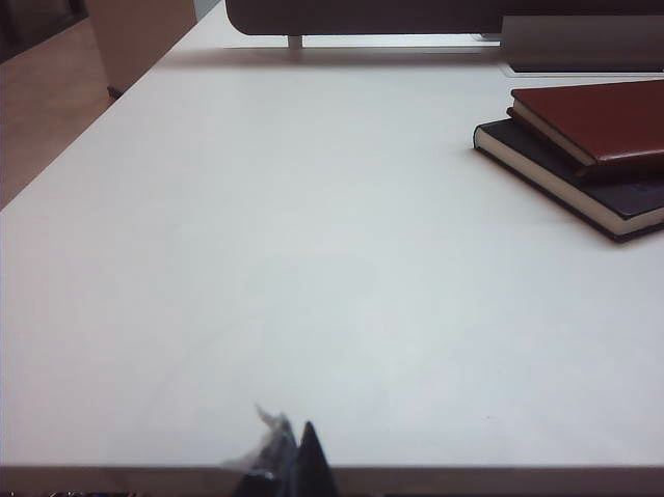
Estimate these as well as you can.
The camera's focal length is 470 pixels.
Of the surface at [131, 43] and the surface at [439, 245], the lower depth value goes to the surface at [439, 245].
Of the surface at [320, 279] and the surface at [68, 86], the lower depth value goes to the surface at [320, 279].
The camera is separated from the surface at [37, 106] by 2.59 m.
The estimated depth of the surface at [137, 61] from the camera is 2.49 m.
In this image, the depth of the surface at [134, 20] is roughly 2.34 m.
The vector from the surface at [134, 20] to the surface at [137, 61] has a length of 0.21 m.
